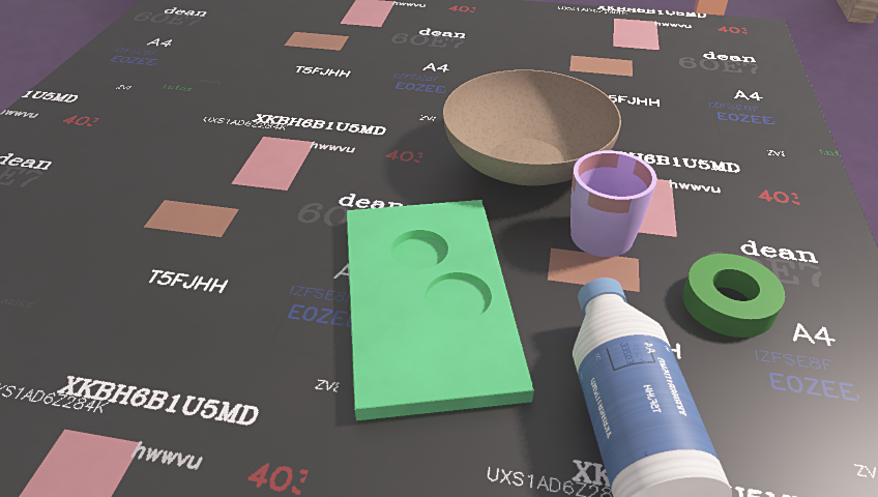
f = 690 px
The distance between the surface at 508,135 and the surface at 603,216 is 17.8 centimeters.
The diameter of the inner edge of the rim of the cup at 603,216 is 5.5 centimeters.
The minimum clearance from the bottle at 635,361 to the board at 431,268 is 2.9 centimeters.
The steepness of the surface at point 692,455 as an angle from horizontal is 13 deg.
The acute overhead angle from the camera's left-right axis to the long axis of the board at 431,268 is 83 deg.
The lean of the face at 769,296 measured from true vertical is 90 deg.
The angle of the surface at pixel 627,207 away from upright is 3 deg.
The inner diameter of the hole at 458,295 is 4.8 centimeters.
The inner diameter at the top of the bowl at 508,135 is 15.0 centimeters.
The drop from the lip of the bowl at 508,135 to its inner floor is 4.9 centimeters.
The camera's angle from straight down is 47 deg.
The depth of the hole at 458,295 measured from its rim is 0.6 centimeters.
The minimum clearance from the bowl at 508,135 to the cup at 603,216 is 0.8 centimeters.
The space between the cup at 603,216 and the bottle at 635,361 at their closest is 6.2 centimeters.
